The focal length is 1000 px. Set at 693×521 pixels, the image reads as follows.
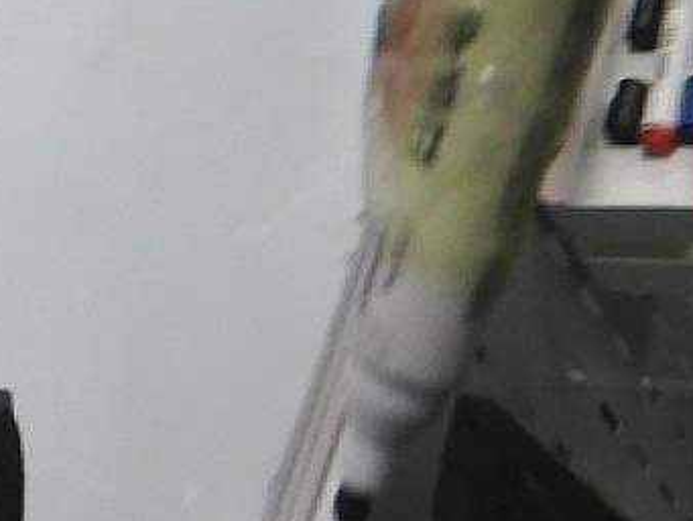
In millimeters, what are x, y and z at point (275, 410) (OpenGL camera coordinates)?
(-18, -36, -249)

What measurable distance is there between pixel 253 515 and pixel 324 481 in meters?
0.02

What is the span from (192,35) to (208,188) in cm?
5.2

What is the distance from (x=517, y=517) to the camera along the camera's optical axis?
9.4 centimetres

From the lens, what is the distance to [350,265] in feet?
0.89

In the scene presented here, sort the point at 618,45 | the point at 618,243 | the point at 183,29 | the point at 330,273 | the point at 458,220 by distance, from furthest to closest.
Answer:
the point at 618,45
the point at 618,243
the point at 183,29
the point at 330,273
the point at 458,220

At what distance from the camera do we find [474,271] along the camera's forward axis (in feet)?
0.39

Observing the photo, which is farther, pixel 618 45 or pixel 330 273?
pixel 618 45

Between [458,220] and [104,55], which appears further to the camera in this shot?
[104,55]

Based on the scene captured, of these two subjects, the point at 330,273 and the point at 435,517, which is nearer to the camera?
the point at 435,517

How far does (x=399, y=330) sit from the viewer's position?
0.12m

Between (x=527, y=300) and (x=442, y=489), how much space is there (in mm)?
343

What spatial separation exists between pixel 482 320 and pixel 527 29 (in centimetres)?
3.6

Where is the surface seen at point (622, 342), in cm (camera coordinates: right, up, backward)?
(14.2, -4.2, -55.0)

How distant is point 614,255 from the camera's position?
482mm

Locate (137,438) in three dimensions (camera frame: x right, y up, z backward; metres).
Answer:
(-0.050, -0.042, -0.238)

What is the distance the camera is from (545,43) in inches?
4.35

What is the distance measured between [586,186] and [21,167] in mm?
291

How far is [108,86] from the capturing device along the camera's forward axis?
0.28 metres

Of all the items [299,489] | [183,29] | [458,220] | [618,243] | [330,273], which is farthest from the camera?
[618,243]

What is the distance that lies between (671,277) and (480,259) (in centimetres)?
38.4

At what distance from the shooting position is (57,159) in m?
0.26

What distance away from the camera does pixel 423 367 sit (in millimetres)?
123
